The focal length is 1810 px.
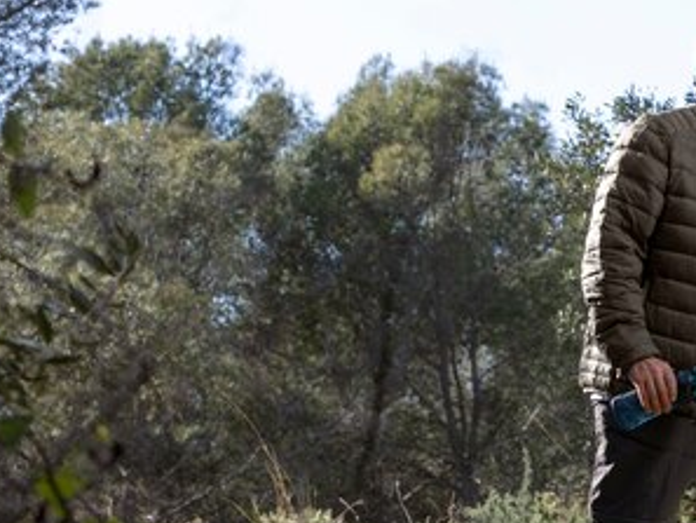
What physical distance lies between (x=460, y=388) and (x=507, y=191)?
374 cm

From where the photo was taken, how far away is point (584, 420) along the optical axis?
28878mm

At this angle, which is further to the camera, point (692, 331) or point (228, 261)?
point (228, 261)

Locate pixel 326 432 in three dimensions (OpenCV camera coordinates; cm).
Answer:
(-36, 295, 3138)

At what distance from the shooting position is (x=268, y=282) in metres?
33.5

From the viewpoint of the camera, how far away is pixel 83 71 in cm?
2006

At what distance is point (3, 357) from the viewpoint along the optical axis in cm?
244

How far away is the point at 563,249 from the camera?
30.7m

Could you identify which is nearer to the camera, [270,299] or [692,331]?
[692,331]

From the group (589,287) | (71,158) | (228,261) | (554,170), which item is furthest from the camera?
(228,261)

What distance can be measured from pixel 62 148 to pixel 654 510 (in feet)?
69.5

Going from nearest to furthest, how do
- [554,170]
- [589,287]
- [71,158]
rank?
[589,287], [554,170], [71,158]

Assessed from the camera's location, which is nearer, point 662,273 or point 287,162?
point 662,273

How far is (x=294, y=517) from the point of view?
8441mm

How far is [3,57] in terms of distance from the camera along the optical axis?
16.5 m

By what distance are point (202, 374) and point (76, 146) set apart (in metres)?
3.93

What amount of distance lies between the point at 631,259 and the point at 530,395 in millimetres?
27694

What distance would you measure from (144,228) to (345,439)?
19.4ft

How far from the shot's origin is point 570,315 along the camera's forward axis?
67.2 feet

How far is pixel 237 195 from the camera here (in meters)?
32.2

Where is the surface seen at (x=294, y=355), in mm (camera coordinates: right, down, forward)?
(-983, 1718, 33409)

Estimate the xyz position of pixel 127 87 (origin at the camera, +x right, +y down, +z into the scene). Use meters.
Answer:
(-4.61, -3.64, 38.50)

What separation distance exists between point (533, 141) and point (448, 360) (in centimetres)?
434
